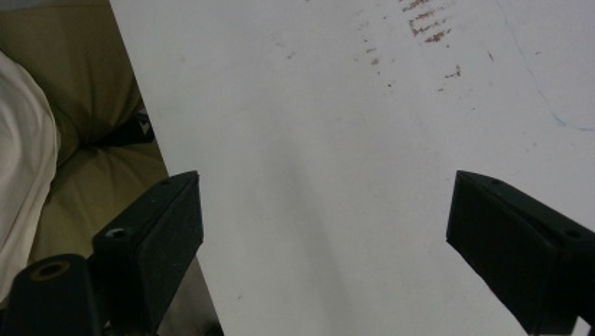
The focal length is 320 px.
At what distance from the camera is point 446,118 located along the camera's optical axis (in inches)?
9.80

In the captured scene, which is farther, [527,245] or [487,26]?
[487,26]

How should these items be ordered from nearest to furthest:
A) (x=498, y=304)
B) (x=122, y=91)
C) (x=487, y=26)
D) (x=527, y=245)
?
(x=527, y=245)
(x=498, y=304)
(x=487, y=26)
(x=122, y=91)

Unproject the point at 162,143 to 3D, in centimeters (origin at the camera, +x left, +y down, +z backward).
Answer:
(10.5, -1.9, -24.4)

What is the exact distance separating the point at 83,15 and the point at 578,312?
0.510 metres

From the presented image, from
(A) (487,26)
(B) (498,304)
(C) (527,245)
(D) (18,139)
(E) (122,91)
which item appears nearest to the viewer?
(C) (527,245)

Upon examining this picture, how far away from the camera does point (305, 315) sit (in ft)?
0.763

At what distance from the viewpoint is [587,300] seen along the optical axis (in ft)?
0.212

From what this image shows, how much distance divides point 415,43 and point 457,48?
34 mm

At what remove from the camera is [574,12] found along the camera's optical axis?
261mm

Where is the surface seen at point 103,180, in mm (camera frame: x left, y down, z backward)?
(224, 15, -358)

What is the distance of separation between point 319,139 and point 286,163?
0.106 feet

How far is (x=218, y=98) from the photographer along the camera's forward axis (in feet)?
0.813

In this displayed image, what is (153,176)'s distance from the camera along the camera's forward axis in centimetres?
37.5

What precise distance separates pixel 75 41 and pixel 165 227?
427 millimetres

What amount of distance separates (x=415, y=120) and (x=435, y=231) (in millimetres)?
88

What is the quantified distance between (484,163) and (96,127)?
46.0 cm

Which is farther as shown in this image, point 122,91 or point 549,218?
point 122,91

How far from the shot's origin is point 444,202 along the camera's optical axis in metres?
0.242

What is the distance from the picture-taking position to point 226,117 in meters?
0.246

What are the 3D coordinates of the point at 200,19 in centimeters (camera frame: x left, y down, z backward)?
(7.9, -12.1, -25.4)

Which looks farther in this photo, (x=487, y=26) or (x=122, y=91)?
(x=122, y=91)

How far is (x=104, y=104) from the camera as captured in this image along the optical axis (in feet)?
1.367
